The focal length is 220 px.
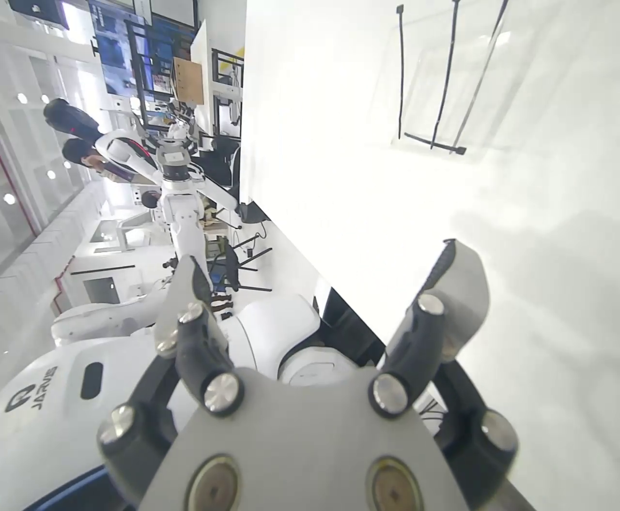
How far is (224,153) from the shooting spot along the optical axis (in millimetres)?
2035

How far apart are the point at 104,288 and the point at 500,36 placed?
18.650 ft

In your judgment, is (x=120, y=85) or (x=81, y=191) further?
(x=81, y=191)

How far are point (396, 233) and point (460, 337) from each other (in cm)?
18.2

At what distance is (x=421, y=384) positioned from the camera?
0.205 feet

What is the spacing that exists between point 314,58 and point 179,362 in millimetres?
442

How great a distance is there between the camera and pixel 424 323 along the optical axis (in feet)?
0.240

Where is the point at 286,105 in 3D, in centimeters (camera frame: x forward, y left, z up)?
(45.3, 8.3, 28.1)

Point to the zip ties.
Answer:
(401, 72)

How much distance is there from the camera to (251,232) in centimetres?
294.0

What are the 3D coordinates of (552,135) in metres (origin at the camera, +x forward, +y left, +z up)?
(0.140, -0.147, 0.067)

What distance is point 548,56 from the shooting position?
0.454 ft

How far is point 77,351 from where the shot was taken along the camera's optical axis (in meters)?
0.405

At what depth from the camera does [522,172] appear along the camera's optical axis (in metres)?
0.153

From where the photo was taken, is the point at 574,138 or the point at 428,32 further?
the point at 428,32

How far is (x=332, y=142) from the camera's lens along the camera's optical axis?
1.130ft

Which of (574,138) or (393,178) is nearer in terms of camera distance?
(574,138)

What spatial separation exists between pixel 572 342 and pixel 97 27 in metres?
5.550
